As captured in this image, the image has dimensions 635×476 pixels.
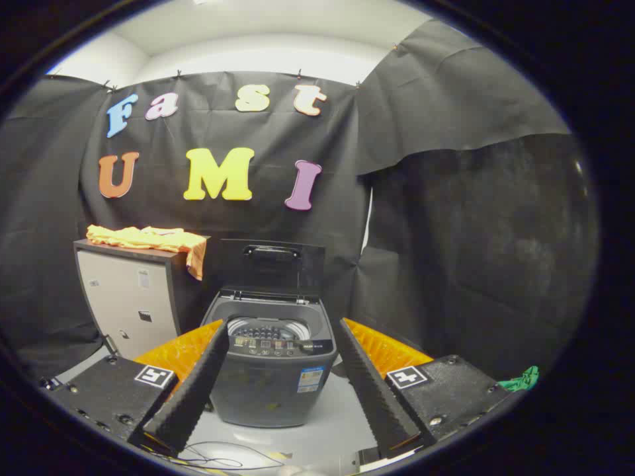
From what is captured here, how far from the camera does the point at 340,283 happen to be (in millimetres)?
1098

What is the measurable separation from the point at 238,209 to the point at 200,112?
27.25 inches

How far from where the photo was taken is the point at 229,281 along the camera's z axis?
27.47 inches

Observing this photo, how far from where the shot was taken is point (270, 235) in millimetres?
1068

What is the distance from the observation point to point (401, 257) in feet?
2.787

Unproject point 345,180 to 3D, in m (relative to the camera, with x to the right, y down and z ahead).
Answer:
(0.152, -0.342, 1.065)

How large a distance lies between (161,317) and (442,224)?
35.04 inches

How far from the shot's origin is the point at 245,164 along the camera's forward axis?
948 millimetres

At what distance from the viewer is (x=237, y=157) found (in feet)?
3.054

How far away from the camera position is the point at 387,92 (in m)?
0.711

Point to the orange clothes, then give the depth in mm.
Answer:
(149,239), 434 mm

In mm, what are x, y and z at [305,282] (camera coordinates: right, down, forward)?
(-42, 185, 756)

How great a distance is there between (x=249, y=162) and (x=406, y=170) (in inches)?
28.58

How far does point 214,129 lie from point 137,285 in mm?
936

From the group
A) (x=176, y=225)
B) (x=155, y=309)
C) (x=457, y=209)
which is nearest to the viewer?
(x=155, y=309)

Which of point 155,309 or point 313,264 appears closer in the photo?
point 155,309

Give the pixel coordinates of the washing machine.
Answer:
(273,370)

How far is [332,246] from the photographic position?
3.594 feet

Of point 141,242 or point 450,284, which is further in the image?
point 450,284

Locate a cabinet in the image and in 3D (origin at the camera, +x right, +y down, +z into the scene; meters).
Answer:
(132, 301), at (-0.470, 0.192, 0.370)
